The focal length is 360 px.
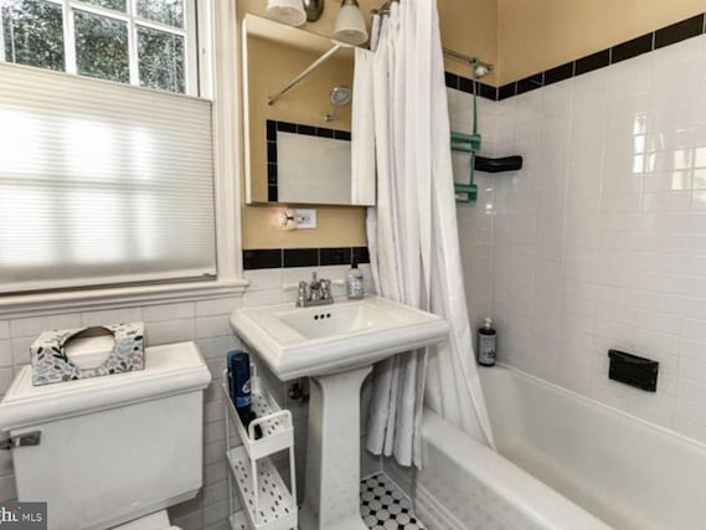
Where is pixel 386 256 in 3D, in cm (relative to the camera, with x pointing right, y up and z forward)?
(14, 4, 146)

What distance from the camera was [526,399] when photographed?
1795 millimetres

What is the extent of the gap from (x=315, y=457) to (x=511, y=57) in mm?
2035

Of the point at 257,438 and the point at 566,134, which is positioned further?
the point at 566,134

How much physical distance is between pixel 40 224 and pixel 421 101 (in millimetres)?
1237

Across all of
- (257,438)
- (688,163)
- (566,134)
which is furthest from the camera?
(566,134)

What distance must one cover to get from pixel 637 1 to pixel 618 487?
1863 mm

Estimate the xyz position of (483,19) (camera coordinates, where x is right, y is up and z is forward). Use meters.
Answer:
(0.66, 1.25, 1.84)

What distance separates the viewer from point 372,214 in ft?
5.06

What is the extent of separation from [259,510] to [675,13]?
2101 millimetres

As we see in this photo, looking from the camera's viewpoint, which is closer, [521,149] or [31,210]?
[31,210]

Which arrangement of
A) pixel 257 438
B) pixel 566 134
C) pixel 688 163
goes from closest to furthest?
1. pixel 257 438
2. pixel 688 163
3. pixel 566 134

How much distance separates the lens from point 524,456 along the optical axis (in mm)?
1722

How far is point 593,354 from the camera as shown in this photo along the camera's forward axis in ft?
5.07

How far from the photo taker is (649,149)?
4.36ft

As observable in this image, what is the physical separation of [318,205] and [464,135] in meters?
0.80

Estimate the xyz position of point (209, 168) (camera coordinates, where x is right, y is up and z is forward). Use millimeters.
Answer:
(-501, 338, 1275)

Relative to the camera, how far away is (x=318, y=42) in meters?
1.41

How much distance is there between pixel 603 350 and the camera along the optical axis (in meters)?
1.51

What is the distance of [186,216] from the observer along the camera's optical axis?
1251mm

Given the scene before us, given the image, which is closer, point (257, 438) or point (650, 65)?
point (257, 438)

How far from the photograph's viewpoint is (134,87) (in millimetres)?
1143

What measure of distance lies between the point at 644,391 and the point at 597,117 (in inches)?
43.7
